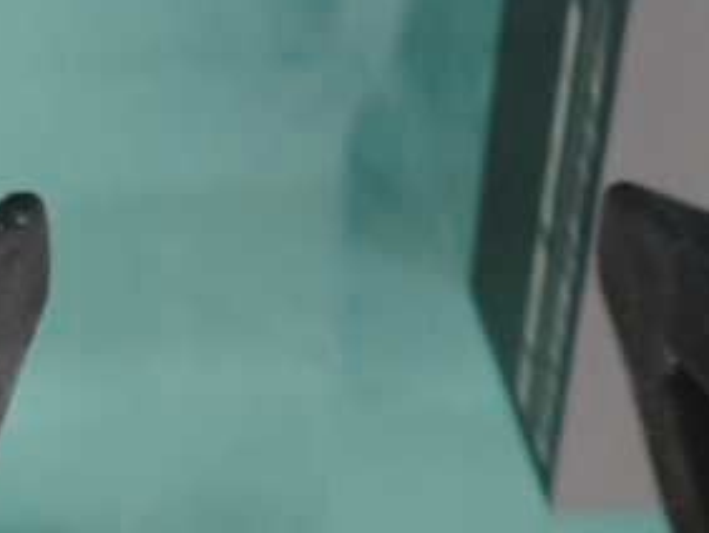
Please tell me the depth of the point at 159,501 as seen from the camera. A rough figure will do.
47 cm or so.

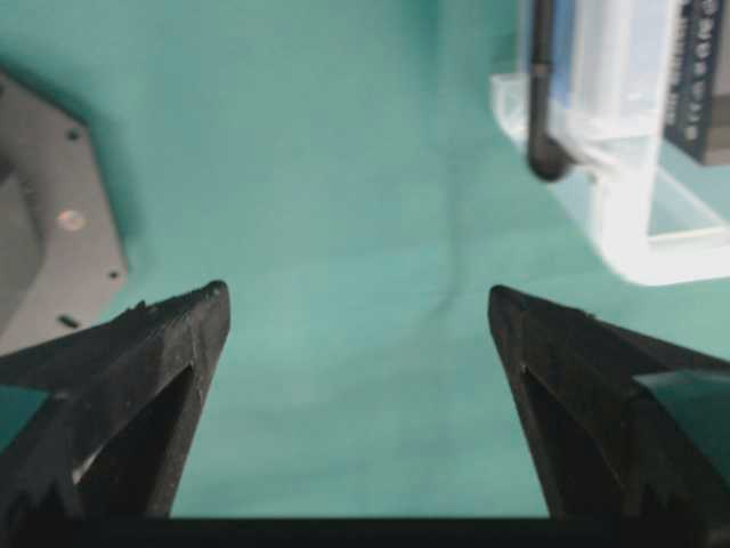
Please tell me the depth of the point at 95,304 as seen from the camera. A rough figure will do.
41 cm or so.

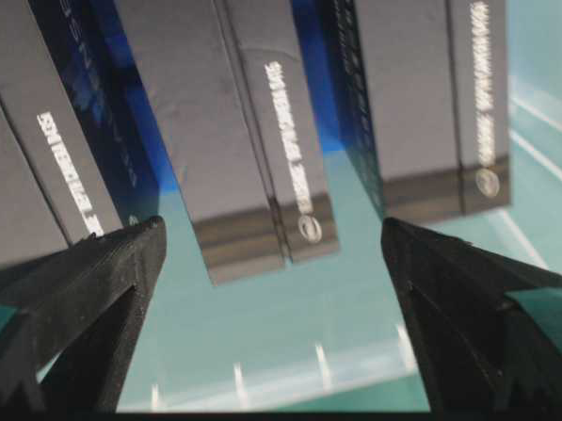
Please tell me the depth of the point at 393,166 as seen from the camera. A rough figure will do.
23 cm or so.

